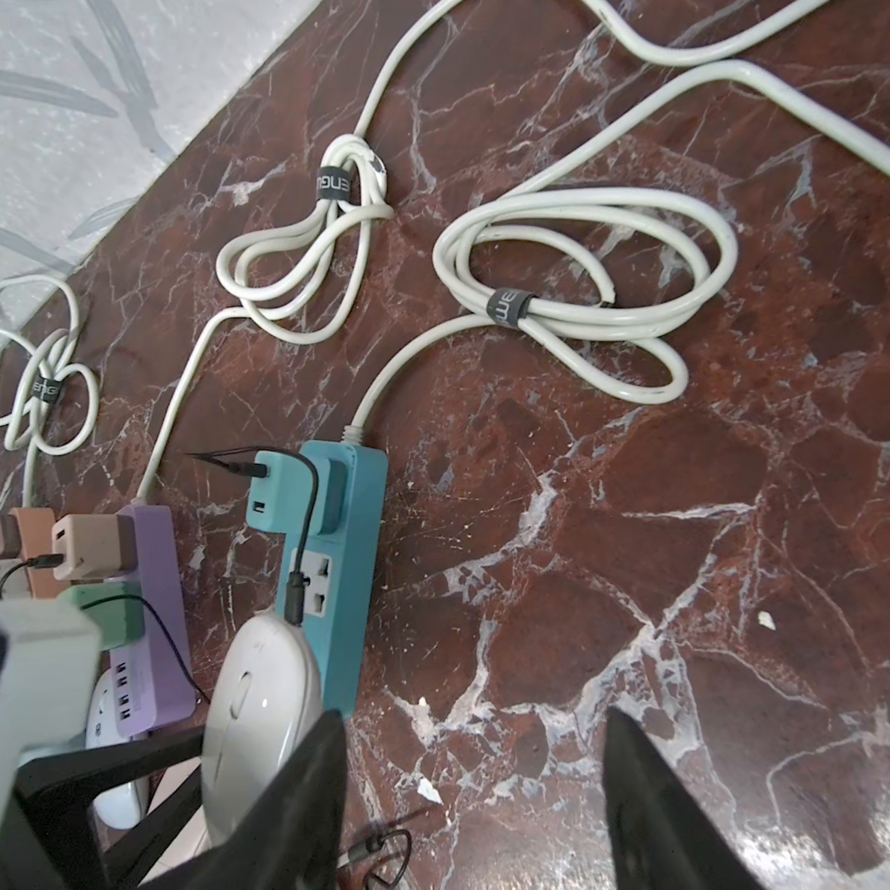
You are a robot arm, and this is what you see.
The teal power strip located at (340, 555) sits 21.5 cm from the gripper's fingertips.
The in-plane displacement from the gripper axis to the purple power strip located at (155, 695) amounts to 22.7 cm left and 22.3 cm down.
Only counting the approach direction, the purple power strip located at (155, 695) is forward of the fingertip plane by 18.4 cm.
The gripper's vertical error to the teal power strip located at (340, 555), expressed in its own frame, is 9.8 cm down.
